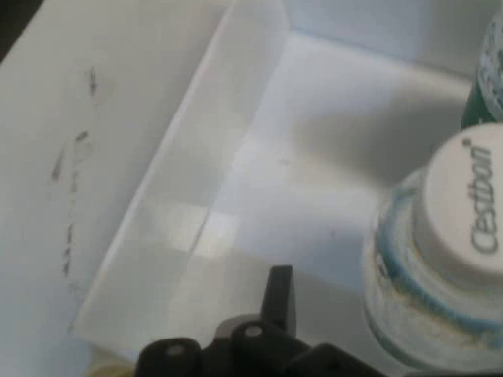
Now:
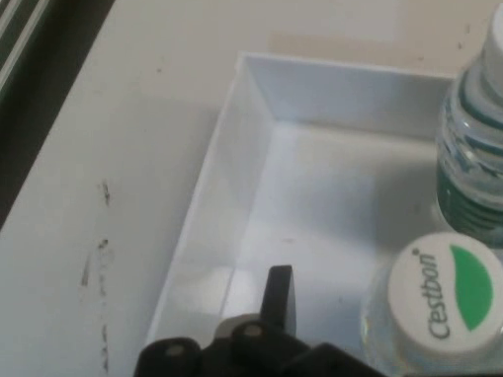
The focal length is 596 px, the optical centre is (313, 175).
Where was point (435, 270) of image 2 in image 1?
[489, 168]
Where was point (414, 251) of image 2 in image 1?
[465, 141]
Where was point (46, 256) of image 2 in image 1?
[17, 141]
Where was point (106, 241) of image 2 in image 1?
[85, 134]
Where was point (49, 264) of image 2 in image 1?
[19, 151]
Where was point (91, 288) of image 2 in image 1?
[62, 182]
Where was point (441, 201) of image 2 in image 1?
hidden
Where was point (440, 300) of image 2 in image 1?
[490, 205]
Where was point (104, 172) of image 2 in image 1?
[92, 60]
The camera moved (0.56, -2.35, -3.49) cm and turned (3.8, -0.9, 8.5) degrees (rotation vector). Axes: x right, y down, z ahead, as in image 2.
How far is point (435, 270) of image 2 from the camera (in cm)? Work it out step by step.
In image 1: (489, 168)
Lens distortion: small
With the camera's turn undone = (489, 168) rotated by (-3.8, 0.9, -8.5) degrees = (499, 181)
Disparity in y = 181 - 270 = -89 px
Pixels from centre = 181 - 175 = 6 px
Depth = (focal length * move down - pixels from centre * move ahead) / disparity = (596 * (-2.35) - 6 * (-3.49)) / (-89) = (-1400.6 - (-20.94)) / (-89) = -1379.66 / (-89) = 15.5 cm
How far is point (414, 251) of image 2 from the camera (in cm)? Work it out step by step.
In image 1: (465, 141)
Lens distortion: small
With the camera's turn undone = (465, 141) rotated by (-3.8, 0.9, -8.5) degrees = (471, 158)
Disparity in y = 158 - 251 = -93 px
Pixels from centre = 158 - 175 = -17 px
Depth = (focal length * move down - pixels from centre * move ahead) / disparity = (596 * (-2.35) - (-17) * (-3.49)) / (-93) = (-1400.6 - 59.33) / (-93) = -1459.93 / (-93) = 15.7 cm
